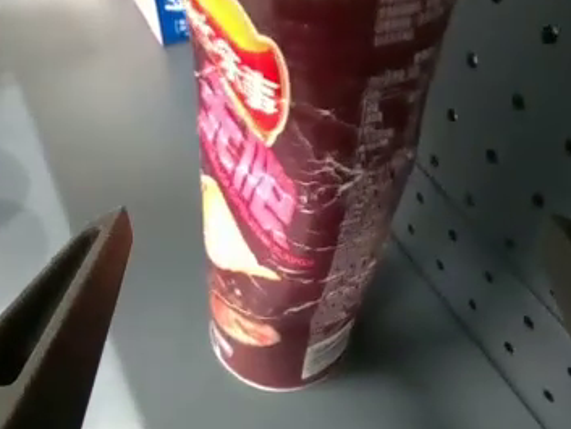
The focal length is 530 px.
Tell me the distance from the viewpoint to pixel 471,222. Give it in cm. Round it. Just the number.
21
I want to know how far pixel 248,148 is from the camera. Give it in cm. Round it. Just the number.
13
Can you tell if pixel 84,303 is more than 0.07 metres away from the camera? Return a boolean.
true
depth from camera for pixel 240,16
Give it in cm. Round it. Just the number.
10
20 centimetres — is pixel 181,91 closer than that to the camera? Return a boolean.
false
